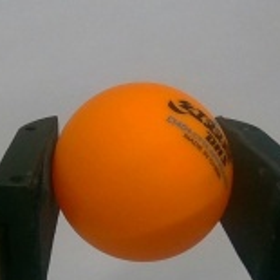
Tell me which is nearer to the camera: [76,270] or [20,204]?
[20,204]

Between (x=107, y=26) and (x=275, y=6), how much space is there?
15.4 cm

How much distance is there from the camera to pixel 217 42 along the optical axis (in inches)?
12.51

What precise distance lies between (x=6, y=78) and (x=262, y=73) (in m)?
0.192

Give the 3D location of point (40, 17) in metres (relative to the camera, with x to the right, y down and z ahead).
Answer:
(-0.075, -0.092, 0.289)

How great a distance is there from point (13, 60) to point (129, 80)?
8.2cm

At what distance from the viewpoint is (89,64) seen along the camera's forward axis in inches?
10.99

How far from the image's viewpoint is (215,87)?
0.296m

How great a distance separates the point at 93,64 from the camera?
0.280 m

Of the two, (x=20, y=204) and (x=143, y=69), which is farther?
(x=143, y=69)

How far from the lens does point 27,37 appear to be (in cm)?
27.8

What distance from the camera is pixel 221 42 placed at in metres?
0.319

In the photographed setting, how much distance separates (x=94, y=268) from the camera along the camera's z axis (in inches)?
8.46

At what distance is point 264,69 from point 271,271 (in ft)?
0.848

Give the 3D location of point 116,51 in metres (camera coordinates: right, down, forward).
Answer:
(-0.018, -0.065, 0.290)

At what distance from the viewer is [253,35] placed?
332mm
